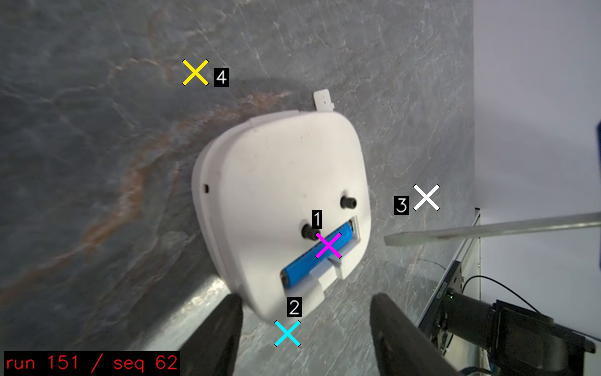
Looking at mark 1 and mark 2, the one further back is mark 2.
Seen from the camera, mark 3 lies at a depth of 300 millimetres.
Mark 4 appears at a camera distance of 101 millimetres.
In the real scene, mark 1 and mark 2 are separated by 76 millimetres, point to point.
